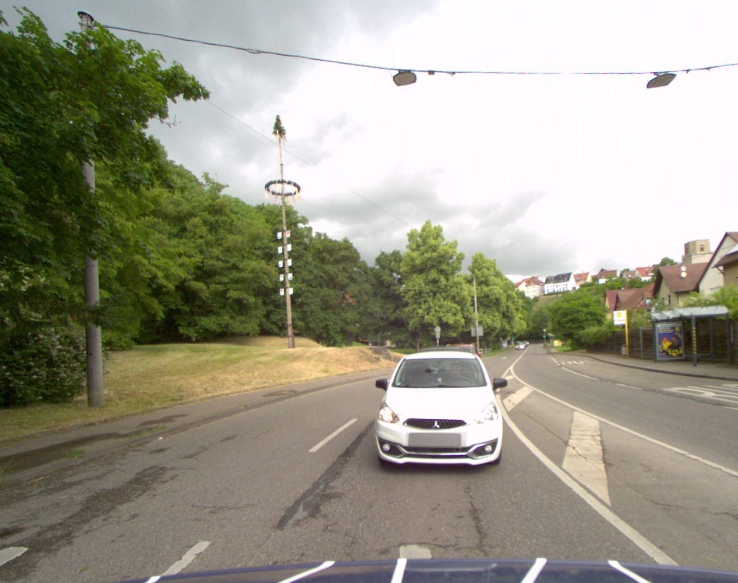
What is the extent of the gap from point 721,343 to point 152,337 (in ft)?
141

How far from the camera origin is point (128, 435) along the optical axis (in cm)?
848

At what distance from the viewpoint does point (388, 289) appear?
62558 millimetres

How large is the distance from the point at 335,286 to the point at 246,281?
21.6 metres

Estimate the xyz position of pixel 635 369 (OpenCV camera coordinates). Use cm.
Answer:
(1392, 398, 1994)

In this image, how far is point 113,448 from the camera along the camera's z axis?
717cm

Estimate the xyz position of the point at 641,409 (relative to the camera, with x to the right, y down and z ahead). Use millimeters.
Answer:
(6649, 2831, 9198)

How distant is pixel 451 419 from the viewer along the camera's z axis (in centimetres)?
469

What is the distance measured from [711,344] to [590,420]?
17.8 meters

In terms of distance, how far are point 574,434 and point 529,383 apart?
9.65 metres

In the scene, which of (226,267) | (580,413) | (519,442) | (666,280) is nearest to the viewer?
(519,442)

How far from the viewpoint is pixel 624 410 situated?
9198mm

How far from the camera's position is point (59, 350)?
11.6m

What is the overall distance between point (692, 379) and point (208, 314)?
3757 centimetres

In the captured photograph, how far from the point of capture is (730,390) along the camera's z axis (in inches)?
440

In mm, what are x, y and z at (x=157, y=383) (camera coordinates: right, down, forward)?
(-7452, 3343, 15039)

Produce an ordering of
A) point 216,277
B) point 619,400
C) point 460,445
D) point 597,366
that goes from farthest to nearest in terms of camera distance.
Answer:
point 216,277, point 597,366, point 619,400, point 460,445

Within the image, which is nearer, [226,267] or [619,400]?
[619,400]

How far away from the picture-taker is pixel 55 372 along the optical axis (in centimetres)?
1120

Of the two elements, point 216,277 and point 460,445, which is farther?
point 216,277

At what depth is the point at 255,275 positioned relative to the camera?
38759mm

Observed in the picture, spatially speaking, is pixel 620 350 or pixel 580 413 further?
pixel 620 350

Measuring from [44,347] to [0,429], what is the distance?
2680 millimetres
